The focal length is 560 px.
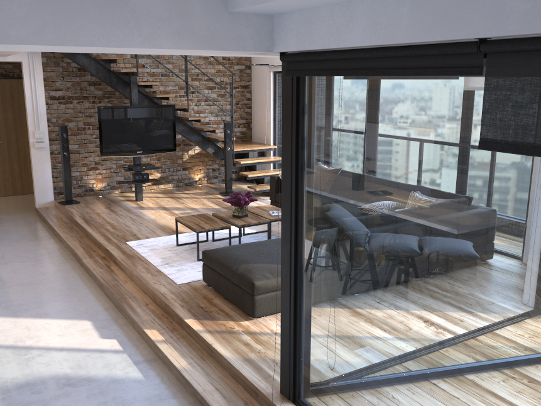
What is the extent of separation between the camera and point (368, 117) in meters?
2.55

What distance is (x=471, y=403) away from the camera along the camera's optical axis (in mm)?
2220

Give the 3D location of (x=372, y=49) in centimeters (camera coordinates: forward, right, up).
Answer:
(229, 42, 63)

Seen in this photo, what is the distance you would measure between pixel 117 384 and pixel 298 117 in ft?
7.69

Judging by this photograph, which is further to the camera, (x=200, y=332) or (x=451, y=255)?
(x=200, y=332)

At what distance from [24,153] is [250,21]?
868 cm

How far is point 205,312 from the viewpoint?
468cm

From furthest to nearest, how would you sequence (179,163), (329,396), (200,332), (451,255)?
(179,163), (200,332), (329,396), (451,255)

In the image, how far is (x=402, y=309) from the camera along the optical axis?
2.50 meters

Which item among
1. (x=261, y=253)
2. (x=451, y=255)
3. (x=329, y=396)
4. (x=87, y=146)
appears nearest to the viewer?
(x=451, y=255)

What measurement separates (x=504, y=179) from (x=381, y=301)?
90 centimetres

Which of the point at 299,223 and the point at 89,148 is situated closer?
the point at 299,223

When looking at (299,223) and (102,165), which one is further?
(102,165)

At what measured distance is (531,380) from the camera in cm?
198

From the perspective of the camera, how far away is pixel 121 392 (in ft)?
12.6

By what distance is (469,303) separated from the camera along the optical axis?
218 cm

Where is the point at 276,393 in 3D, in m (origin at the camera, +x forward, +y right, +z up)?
(3.47, 0.04, -1.19)

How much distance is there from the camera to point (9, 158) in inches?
399

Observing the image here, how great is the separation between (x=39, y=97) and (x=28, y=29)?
6891mm

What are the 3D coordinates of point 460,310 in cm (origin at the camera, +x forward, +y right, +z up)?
(222, 76, -43)

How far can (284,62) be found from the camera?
3024mm

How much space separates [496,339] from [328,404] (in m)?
1.30

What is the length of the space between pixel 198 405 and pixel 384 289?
1.76m
